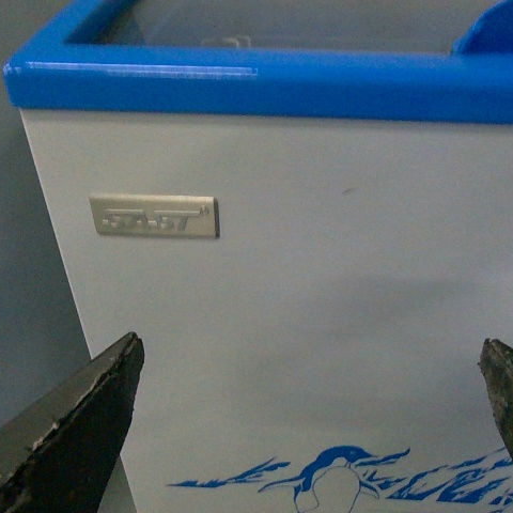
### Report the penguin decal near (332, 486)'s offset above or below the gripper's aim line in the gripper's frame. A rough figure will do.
Down by 28 centimeters

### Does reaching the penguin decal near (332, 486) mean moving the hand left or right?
Right

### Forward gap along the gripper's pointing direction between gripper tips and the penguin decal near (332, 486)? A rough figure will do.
14 centimeters

